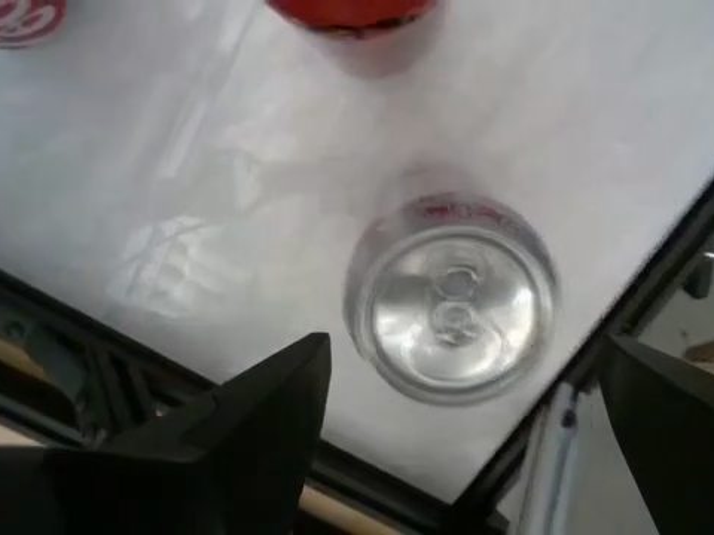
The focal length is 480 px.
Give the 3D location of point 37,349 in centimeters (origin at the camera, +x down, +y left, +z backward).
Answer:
(4.2, 16.0, -25.7)

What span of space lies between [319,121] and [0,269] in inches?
7.53

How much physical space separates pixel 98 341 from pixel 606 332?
280 millimetres

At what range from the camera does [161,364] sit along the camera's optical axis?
0.28m

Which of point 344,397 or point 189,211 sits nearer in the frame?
point 189,211

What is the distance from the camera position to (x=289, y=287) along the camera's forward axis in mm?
270

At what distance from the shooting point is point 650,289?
0.833 ft

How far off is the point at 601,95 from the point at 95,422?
0.29 meters

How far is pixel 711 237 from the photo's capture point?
0.796ft

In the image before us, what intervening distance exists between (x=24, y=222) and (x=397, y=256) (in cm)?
23.1

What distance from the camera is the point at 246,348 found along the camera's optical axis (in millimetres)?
283

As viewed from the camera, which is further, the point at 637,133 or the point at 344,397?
the point at 344,397

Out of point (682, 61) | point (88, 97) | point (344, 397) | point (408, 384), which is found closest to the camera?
point (408, 384)

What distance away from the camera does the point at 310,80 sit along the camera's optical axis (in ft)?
0.78

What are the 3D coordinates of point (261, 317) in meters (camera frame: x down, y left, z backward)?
(0.028, 0.053, -0.277)

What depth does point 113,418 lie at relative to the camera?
23.7cm

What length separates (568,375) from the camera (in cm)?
27.6

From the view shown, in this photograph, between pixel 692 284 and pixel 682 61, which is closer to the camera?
pixel 682 61

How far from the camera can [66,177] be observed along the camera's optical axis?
0.26 metres

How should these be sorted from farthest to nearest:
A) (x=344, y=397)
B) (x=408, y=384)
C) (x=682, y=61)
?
(x=344, y=397) > (x=682, y=61) > (x=408, y=384)

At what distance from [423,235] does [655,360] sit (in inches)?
2.64

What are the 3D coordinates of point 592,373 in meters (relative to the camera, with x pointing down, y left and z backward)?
(0.064, -0.141, -0.274)

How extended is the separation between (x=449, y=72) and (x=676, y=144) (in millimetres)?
123
